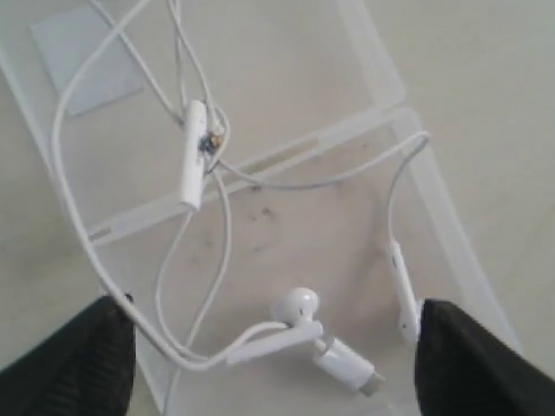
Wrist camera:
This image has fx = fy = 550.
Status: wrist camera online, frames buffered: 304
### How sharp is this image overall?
Soft and slightly blurry

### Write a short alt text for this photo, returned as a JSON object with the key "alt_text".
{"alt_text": "Tangled white earphones on an open clear plastic case, seen between two dark gripper tips"}

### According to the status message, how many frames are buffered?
There are 304 frames buffered.

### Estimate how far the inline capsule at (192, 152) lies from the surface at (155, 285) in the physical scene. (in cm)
5.1 centimeters.

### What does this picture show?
White wired earphones lie tangled over an open, translucent plastic case on a pale surface, with two dark gripper tips at the lower edges.

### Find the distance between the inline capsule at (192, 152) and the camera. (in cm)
15.5 centimeters.

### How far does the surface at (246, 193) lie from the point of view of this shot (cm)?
18.5 centimeters.

